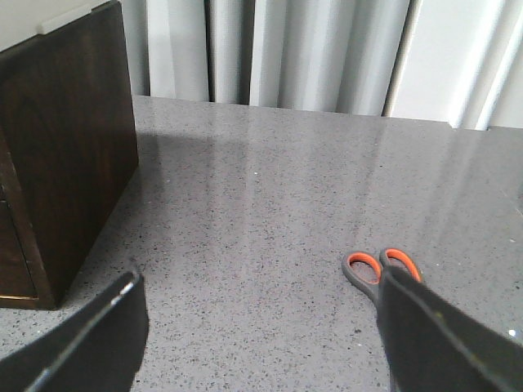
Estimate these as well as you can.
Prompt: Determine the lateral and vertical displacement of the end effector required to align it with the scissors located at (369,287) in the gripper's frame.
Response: 10.2 centimeters to the right; 15.1 centimeters down

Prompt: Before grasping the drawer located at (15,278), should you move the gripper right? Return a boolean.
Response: false

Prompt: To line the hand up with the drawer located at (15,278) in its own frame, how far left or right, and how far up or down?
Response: 19.5 centimeters to the left; 10.8 centimeters down

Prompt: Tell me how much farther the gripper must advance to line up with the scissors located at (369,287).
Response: about 22.1 centimeters

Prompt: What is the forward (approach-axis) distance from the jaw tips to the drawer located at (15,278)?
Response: about 17.8 centimeters

